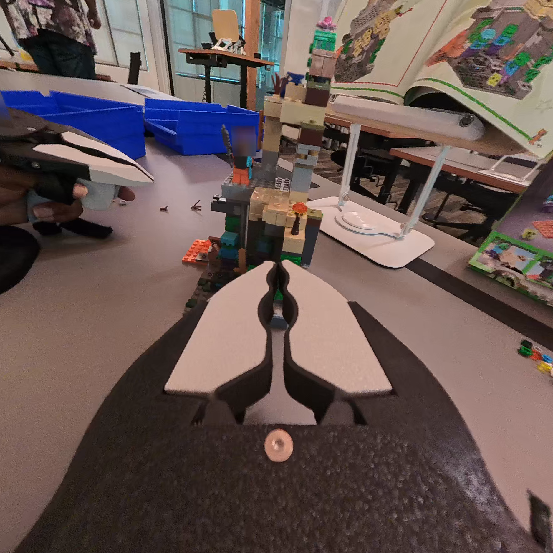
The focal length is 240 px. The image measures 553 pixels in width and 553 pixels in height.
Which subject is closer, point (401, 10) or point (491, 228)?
point (401, 10)

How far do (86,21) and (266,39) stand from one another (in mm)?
4481

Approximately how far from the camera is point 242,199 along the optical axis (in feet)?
0.76

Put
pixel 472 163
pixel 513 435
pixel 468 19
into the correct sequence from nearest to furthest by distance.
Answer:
pixel 513 435, pixel 468 19, pixel 472 163

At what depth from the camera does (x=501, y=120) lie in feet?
0.71

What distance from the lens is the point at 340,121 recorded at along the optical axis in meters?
1.71

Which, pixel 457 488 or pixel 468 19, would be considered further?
pixel 468 19

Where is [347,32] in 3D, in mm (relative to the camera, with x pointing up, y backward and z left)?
(364, -357, -106)

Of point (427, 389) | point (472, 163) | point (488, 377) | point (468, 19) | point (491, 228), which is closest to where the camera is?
point (427, 389)

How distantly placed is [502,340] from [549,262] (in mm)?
142

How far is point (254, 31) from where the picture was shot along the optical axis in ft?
11.71

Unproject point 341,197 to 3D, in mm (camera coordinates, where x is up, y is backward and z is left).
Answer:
(153, -461, -126)

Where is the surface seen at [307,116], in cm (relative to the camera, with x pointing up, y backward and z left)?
(11.7, -17.4, -2.3)

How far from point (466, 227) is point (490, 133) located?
2.21 m

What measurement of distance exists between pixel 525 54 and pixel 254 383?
345 mm

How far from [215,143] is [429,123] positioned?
566 mm

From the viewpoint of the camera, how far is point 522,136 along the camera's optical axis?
0.21 metres

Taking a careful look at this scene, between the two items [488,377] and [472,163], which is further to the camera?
[472,163]

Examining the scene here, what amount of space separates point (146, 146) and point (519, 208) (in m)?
0.81

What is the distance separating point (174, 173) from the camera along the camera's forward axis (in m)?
0.52

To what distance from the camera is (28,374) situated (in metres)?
0.16

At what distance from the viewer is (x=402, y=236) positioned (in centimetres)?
39.3

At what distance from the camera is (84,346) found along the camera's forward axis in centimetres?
18.5
